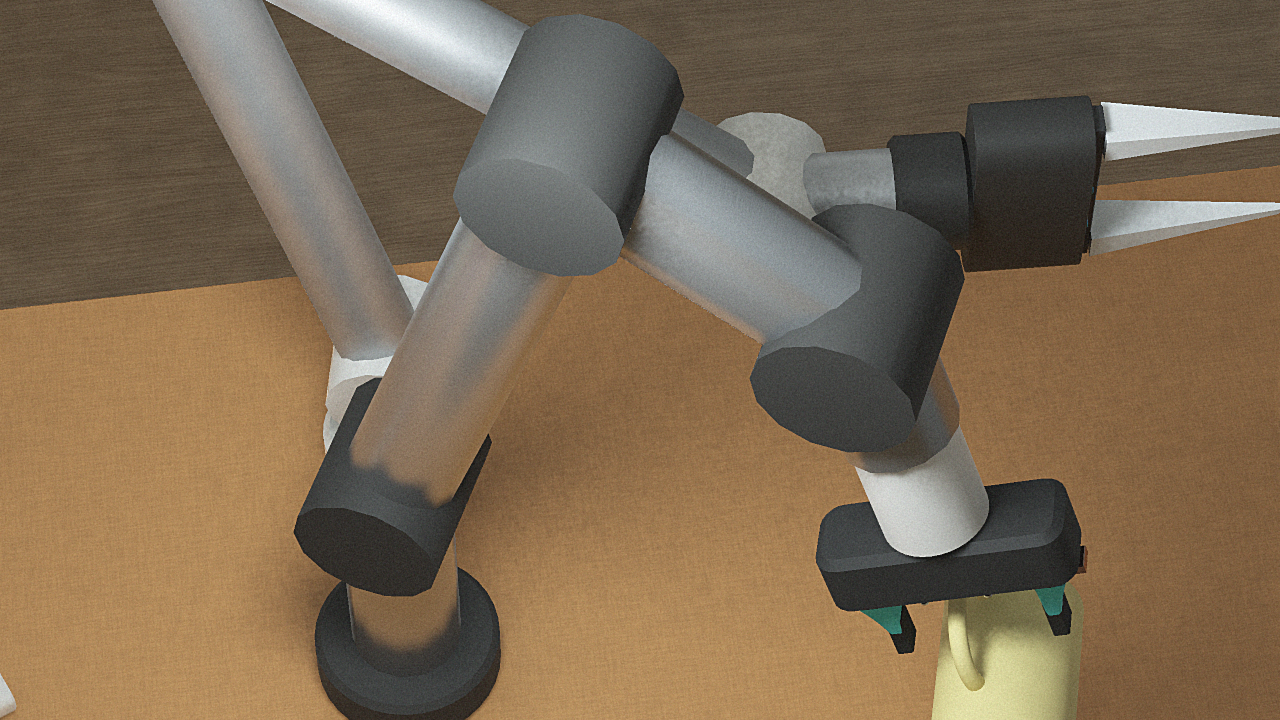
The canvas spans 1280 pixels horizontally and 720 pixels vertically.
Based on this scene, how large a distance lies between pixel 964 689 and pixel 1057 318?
45.0 centimetres

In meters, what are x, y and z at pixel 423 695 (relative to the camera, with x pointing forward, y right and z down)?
(2.026, -0.126, 0.195)

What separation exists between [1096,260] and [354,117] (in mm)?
1016

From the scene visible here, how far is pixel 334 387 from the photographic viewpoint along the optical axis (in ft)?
6.693

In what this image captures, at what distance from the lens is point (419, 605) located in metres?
1.971

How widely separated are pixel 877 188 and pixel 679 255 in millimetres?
247

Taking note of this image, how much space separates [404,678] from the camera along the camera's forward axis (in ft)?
6.669

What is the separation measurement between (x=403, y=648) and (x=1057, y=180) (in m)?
0.473

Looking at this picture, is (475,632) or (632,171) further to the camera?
(475,632)

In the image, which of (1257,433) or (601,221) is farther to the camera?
(1257,433)

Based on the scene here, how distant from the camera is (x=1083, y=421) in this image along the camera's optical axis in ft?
7.158

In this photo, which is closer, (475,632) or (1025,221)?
(1025,221)

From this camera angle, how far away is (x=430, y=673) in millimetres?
2035

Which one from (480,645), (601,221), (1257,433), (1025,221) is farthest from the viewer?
(1257,433)

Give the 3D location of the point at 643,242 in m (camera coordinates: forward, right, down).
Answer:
(1.624, 0.002, -0.055)

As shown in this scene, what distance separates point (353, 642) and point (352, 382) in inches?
6.02

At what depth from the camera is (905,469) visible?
1724 millimetres

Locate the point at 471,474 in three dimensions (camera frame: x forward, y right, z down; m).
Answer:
(1.920, -0.093, 0.063)

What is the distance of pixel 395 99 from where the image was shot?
3.109 metres

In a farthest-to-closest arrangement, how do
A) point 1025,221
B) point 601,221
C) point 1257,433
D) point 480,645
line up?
1. point 1257,433
2. point 480,645
3. point 1025,221
4. point 601,221

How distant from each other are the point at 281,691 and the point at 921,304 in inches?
22.39

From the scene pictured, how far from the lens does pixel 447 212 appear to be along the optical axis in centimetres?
303.7

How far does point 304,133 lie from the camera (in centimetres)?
188.5
